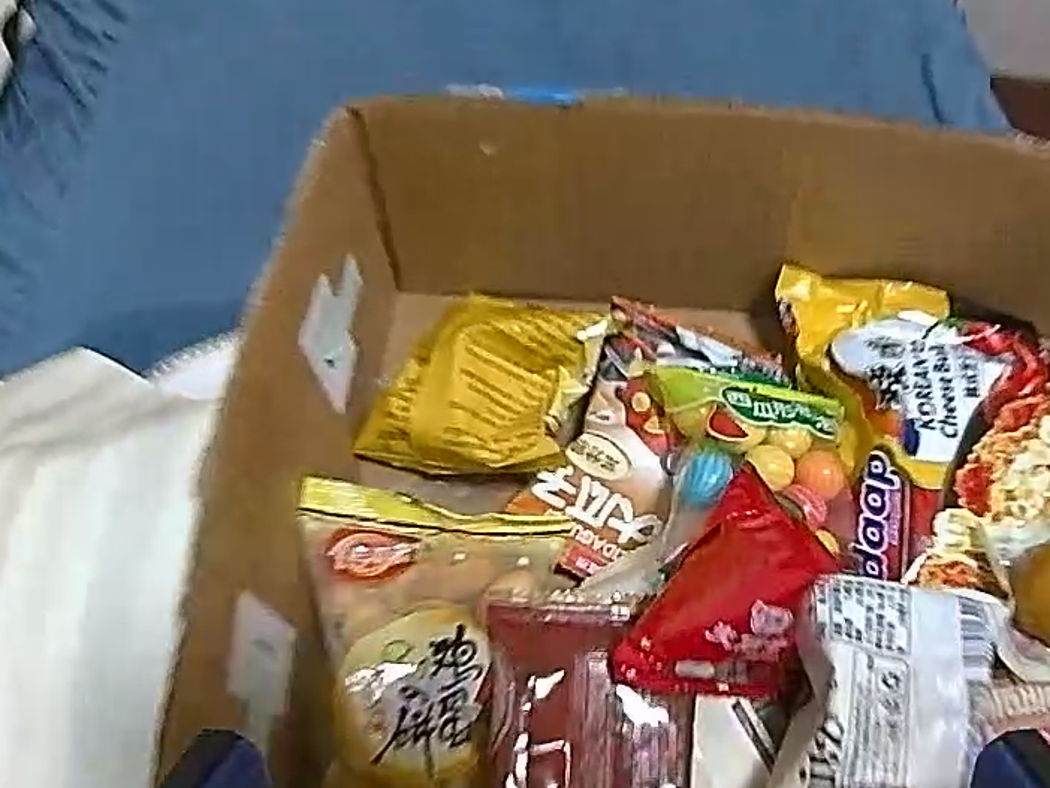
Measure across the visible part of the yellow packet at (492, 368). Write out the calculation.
True size ≈ 6.8 cm
Edge pixels: (449, 477), (520, 301)
Apparent size = √((520 − 449)² + (477 − 301)²) = 190 px
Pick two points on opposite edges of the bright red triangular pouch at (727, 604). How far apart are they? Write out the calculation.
True size ≈ 4.2 cm
Edge pixels: (673, 567), (794, 651)
Apparent size = √((794 − 673)² + (651 − 567)²) = 147 px
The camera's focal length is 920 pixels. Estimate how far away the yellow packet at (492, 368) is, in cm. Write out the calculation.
Depth = focal length × true size / apparent size = 920 × 6.8 / 190 = 32.9 cm
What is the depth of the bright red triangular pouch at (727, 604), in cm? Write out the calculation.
Depth = focal length × true size / apparent size = 920 × 4.2 / 147 = 26.3 cm
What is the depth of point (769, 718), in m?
0.27
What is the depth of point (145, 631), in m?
0.30
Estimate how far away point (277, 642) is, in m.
0.26
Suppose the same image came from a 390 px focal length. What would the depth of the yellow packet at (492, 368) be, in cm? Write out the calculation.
Depth = focal length × true size / apparent size = 390 × 6.8 / 190 = 14.0 cm
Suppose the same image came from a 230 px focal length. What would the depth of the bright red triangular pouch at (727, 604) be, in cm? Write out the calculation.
Depth = focal length × true size / apparent size = 230 × 4.2 / 147 = 6.6 cm
